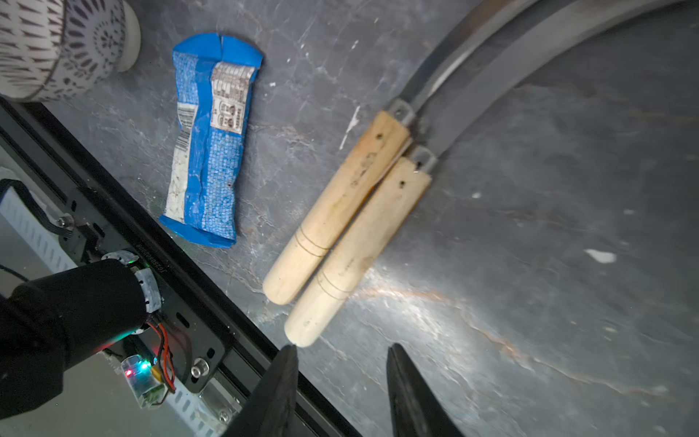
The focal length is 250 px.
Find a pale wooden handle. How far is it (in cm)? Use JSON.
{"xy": [394, 199], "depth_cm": 12.9}
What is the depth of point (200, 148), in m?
0.164
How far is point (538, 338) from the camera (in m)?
0.138
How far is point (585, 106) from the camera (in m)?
0.115
